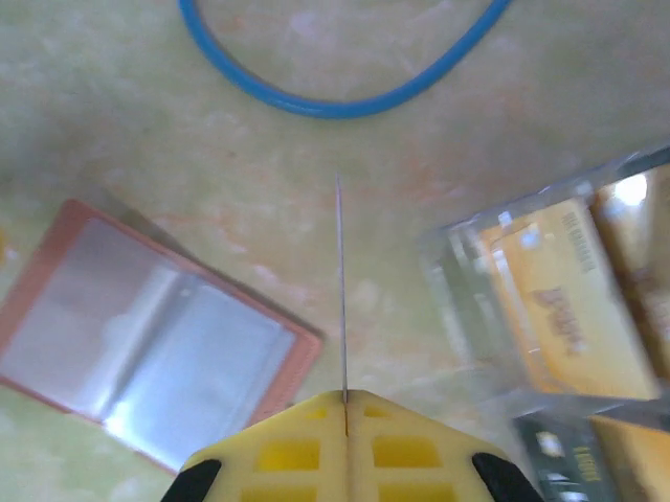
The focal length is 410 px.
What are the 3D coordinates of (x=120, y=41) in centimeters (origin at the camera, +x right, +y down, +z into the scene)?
(-13.0, -12.6, 24.1)

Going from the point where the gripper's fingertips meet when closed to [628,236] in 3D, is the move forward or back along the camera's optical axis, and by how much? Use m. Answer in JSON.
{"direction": "forward", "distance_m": 0.060}

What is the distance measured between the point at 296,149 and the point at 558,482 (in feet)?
0.727

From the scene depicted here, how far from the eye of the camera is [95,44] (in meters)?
0.241

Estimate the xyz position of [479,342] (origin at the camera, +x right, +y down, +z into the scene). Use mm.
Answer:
(79, 51, 227)

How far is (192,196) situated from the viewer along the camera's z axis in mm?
235

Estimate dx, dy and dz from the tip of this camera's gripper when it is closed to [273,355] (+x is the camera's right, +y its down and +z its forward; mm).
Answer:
(-37, 21, 134)

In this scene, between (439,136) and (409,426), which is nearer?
(409,426)

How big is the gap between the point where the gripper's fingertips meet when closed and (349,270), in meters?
0.142

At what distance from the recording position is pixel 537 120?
237 mm

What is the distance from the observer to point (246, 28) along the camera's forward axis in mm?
241

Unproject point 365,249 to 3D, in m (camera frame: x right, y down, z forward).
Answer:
(0.016, -0.001, 0.233)

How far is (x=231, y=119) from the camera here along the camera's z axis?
238 millimetres

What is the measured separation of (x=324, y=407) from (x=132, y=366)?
182mm

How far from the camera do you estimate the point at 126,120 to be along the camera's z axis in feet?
0.782

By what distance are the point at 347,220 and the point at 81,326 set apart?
16.1 cm

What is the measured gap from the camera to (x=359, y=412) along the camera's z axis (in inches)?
3.10

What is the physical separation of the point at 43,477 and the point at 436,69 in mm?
319

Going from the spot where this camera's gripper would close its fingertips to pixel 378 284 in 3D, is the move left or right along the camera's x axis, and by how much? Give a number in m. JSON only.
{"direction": "right", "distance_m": 0.021}

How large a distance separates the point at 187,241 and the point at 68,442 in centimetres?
13.1

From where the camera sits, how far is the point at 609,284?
0.499 ft

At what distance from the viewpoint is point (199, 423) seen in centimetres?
22.4

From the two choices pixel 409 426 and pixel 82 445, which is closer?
pixel 409 426
